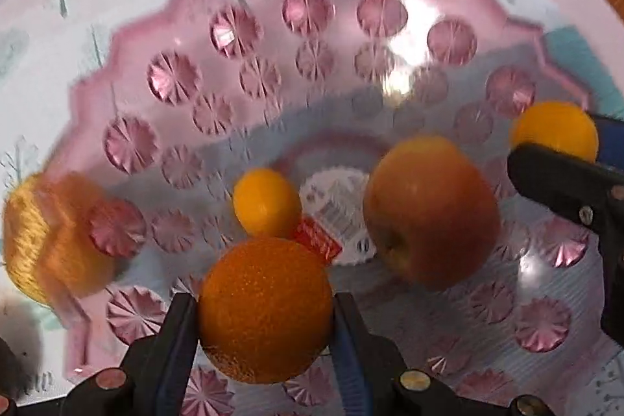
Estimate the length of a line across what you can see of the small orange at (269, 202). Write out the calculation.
Actual size ≈ 3.3 cm
Opposite edges: (232, 200), (301, 205)
Size in the image = √((301 - 232)² + (205 - 200)²) = 69 px
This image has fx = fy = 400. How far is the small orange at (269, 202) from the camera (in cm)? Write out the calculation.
Distance from the camera = focal length · actual size / size in the image = 400 · 3.3 / 69 = 19.1 cm
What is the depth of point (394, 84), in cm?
21.4
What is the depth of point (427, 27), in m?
0.196
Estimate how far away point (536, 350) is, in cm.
13.6
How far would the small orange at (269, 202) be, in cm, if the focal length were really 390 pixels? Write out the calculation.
Distance from the camera = focal length · actual size / size in the image = 390 · 3.3 / 69 = 18.7 cm
